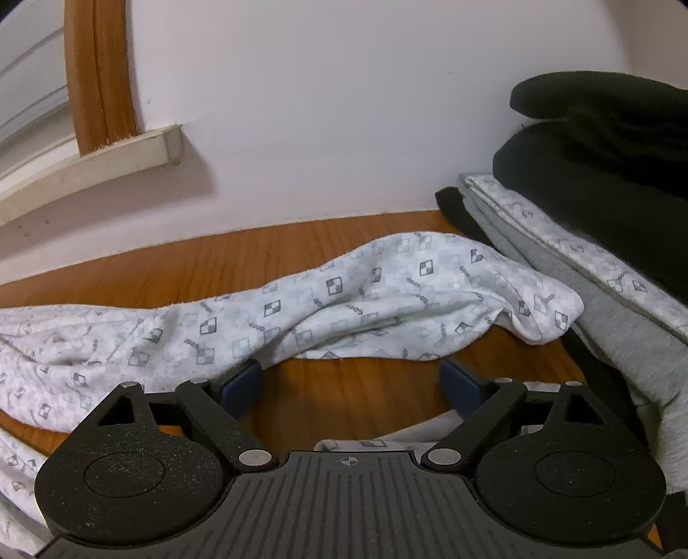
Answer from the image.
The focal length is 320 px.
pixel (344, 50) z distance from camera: 8.9 inches.
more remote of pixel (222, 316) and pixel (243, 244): Pixel (243, 244).
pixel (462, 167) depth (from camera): 12.2 inches.
